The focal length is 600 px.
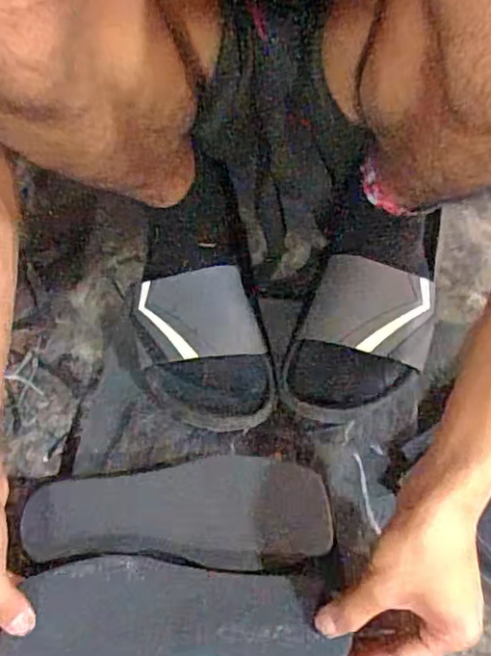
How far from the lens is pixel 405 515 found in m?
0.37

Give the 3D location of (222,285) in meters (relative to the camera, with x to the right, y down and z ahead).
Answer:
(-0.019, -0.036, 0.516)

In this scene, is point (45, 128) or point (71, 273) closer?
point (45, 128)

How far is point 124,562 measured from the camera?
17.16 inches

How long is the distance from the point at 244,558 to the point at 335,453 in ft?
0.38

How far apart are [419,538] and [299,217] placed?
30.0cm

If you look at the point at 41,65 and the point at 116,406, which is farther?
the point at 116,406

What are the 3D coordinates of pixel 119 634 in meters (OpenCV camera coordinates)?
(-0.086, 0.210, 0.409)

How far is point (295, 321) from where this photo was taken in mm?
559

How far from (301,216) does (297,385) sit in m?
0.15

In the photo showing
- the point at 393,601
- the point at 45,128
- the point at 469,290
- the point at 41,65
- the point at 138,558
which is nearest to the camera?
the point at 41,65

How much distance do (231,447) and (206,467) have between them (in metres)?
0.03

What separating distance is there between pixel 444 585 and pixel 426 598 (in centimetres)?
1.4

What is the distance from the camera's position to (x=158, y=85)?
30.2cm

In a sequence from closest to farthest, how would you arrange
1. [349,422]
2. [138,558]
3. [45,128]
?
1. [45,128]
2. [138,558]
3. [349,422]

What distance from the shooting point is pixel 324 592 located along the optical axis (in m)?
0.43

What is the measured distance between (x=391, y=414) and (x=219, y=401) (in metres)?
0.15

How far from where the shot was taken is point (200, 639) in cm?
41.2

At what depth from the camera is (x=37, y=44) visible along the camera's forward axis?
0.21m

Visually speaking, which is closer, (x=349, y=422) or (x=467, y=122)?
(x=467, y=122)

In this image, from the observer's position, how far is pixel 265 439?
50.5cm

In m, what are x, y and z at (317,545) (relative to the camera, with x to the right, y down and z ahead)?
(0.054, 0.163, 0.449)

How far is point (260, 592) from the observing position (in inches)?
16.89
